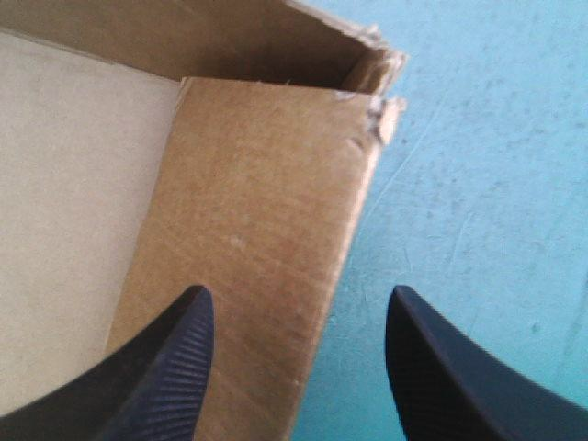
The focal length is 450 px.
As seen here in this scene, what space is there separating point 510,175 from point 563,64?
0.059 metres

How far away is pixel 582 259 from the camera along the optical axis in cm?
23.1

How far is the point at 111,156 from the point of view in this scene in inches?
8.20

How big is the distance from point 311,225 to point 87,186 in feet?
0.438

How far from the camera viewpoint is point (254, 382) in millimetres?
128

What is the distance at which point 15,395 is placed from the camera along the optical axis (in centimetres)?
21.5

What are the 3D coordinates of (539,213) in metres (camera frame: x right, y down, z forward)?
(0.123, 0.007, 0.228)

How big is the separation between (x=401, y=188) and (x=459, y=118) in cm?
4.4

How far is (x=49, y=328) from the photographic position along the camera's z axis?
0.214 meters

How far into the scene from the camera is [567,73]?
0.222 m

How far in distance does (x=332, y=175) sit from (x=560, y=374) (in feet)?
0.651

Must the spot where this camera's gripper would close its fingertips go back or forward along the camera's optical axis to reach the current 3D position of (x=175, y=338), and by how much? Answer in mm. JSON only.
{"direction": "back", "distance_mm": 32}

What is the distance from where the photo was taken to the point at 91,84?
0.204 metres

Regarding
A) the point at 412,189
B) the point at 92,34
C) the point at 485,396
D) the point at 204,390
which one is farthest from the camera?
the point at 412,189

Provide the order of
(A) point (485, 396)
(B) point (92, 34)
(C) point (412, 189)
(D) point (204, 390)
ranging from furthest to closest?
(C) point (412, 189)
(B) point (92, 34)
(D) point (204, 390)
(A) point (485, 396)

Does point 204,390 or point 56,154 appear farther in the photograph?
point 56,154

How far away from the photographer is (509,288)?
0.754 ft

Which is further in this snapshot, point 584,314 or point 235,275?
point 584,314

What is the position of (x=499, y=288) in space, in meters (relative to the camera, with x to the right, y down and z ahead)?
(0.103, 0.045, 0.229)

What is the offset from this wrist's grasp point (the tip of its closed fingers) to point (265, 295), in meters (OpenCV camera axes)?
(-0.009, -0.005, 0.006)

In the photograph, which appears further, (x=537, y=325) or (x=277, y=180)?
(x=537, y=325)

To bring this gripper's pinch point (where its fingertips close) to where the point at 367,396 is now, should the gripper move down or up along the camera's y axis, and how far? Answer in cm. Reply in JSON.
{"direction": "down", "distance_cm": 6.7}

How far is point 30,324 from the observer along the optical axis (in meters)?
0.213

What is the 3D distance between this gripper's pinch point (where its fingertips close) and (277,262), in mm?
16

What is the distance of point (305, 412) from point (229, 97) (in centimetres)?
16.1

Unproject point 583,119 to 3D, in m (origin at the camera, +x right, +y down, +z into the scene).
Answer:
(0.143, -0.039, 0.225)

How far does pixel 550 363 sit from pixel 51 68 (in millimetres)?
279
